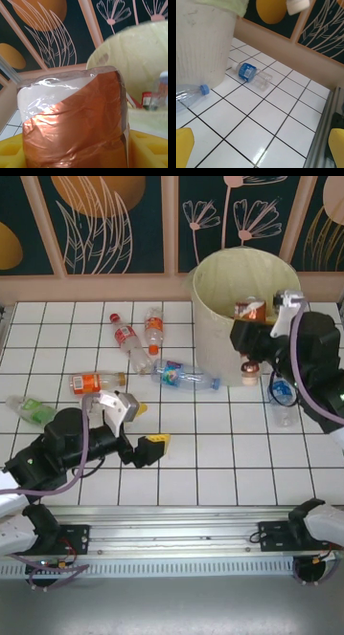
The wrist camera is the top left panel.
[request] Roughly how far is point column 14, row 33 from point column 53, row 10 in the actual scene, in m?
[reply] Approximately 0.255 m.
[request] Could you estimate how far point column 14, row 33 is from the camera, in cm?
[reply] 64.7 cm, roughly.
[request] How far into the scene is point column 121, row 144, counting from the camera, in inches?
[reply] Point column 121, row 144 sits about 2.6 in away.
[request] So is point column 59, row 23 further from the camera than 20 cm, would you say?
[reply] yes
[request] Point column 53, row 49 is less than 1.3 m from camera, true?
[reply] yes
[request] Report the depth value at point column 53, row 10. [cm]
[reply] About 51.4 cm.
